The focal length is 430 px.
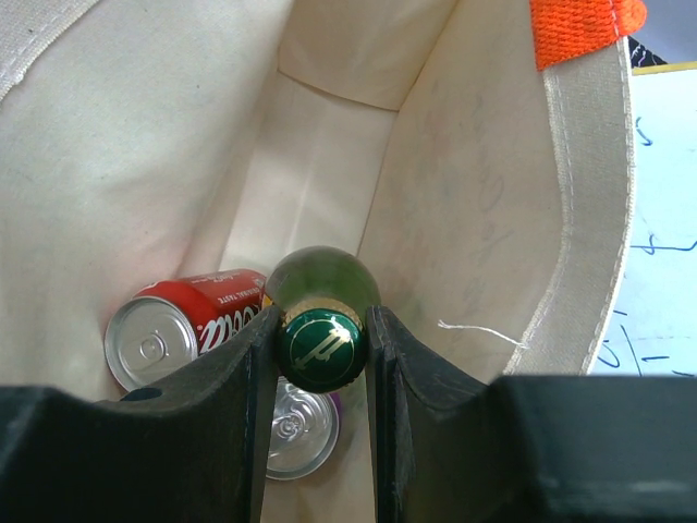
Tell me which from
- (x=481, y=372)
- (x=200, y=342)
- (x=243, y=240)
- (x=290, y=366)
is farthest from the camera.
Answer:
(x=243, y=240)

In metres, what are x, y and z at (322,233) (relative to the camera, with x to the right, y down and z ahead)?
(-0.022, -0.026, 0.358)

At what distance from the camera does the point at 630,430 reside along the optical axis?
3.2 centimetres

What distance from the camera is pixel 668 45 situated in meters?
0.457

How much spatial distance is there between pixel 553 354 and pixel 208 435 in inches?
4.24

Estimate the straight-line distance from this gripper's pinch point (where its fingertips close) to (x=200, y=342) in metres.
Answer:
0.095

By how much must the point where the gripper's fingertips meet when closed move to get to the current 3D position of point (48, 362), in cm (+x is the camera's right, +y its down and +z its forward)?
(-13.7, 3.0, 5.5)

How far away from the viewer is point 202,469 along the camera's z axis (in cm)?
6.2

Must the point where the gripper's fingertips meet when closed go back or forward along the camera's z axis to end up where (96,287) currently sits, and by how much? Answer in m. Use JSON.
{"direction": "forward", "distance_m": 0.069}

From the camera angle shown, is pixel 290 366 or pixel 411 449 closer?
pixel 411 449

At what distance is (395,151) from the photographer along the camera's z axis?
344 mm

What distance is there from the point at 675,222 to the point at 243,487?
0.341 meters

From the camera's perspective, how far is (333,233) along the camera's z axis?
0.360 metres

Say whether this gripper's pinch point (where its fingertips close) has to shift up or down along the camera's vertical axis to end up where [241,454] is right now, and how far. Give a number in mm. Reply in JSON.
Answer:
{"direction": "down", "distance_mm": 22}

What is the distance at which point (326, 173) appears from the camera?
1.193ft

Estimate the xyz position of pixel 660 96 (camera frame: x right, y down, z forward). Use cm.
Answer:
(23.4, -12.7, 31.8)

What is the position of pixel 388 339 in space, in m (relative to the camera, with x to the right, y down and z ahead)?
(0.010, 0.019, 0.108)

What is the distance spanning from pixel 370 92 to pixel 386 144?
47mm

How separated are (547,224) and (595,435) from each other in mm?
133

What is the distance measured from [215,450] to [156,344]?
0.540ft

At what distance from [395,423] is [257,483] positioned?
0.135ft

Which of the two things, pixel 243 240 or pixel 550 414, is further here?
pixel 243 240

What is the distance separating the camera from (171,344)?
8.34 inches

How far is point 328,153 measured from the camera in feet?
1.202

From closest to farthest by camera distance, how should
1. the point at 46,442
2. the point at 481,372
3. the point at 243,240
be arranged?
1. the point at 46,442
2. the point at 481,372
3. the point at 243,240

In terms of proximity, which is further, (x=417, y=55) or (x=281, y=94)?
(x=281, y=94)

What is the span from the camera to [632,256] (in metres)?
0.310
